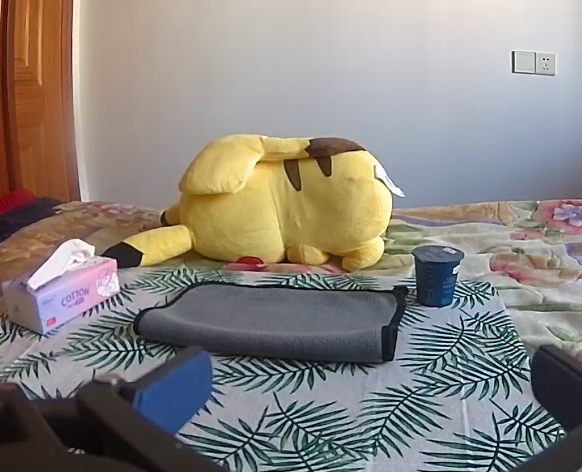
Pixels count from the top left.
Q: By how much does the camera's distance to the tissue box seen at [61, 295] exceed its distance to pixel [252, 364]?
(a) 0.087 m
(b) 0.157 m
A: a
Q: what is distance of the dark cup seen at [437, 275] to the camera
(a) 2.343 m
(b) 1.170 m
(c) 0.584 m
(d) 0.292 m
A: c
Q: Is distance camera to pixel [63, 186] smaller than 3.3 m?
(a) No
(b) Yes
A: b
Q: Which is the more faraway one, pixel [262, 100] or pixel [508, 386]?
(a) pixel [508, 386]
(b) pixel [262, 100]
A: b
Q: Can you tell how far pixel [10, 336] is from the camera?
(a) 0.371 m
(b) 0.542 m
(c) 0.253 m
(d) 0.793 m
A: b
